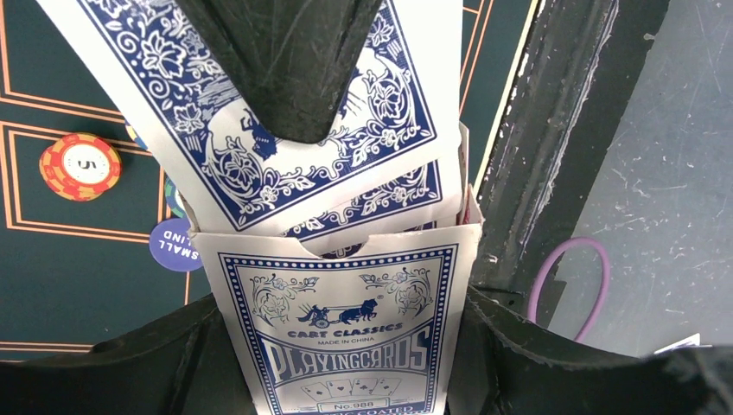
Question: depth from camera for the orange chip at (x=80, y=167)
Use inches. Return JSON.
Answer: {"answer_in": 9.6}

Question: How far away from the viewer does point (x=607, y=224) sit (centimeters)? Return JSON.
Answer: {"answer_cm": 37.2}

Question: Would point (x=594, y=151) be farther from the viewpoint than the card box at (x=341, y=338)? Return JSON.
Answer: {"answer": true}

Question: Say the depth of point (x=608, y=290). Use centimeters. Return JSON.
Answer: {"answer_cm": 40.5}

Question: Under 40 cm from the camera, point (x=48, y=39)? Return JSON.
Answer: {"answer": true}

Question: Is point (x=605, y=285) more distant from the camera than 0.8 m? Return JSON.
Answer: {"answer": false}

